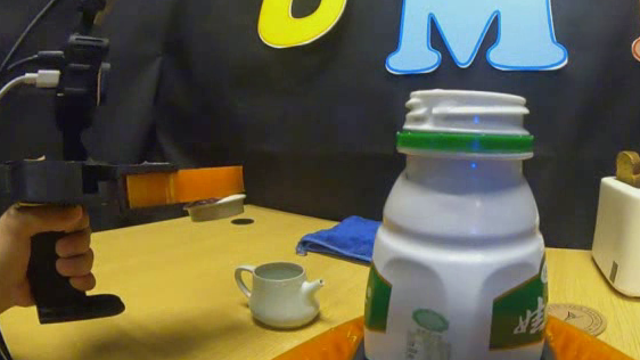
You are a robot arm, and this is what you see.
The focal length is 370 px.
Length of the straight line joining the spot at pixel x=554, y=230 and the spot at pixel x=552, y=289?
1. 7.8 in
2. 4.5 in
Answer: 1
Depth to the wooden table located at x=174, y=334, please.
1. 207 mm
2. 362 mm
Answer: 2
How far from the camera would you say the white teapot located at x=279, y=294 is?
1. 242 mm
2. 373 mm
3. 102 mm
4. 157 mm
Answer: 2
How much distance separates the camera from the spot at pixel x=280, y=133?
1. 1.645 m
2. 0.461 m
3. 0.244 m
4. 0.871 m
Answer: 4
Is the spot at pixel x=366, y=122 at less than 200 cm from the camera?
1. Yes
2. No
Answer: 1
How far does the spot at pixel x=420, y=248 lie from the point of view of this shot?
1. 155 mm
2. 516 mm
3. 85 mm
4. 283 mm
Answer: 3
